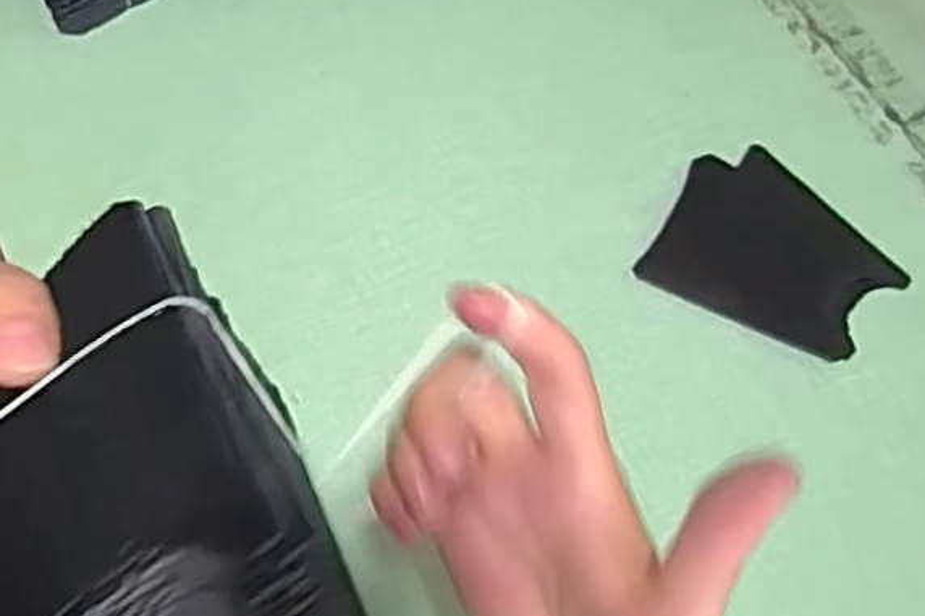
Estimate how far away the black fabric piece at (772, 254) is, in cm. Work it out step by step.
Opposite edges: (690, 164), (908, 288)
True size ≈ 14.7 cm
Size in pixels = √((908 - 690)² + (288 - 164)²) = 251 px
Focal length ≈ 980 px
Distance = focal length × true size / size in pixels = 980 × 14.7 / 251 = 57.4 cm
